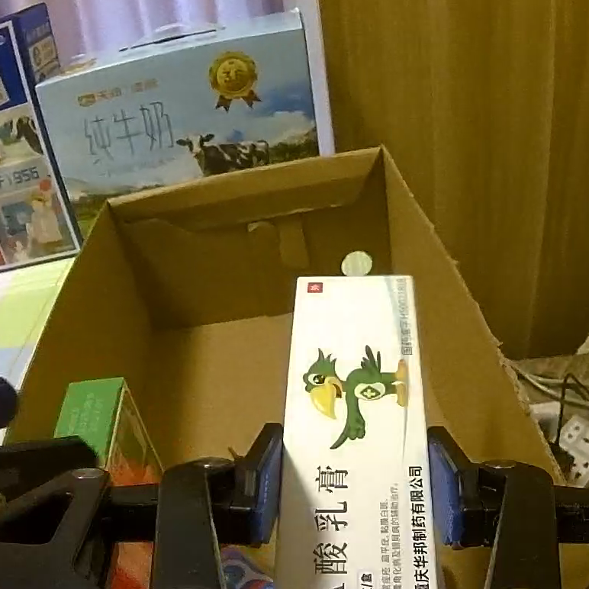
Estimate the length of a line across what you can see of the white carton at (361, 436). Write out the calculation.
Actual size ≈ 3.4 cm
Edges: (284, 436), (425, 436)
Size in the image = 425 − 284 = 141 px
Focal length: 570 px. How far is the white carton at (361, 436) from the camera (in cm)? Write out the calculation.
Depth = focal length × actual size ÷ size in the image = 570 × 3.4 ÷ 141 = 13.7 cm
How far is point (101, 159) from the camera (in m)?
0.53
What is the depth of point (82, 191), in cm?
54.5
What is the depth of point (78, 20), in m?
1.24
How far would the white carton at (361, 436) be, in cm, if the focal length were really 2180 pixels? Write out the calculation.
Depth = focal length × actual size ÷ size in the image = 2180 × 3.4 ÷ 141 = 52.6 cm
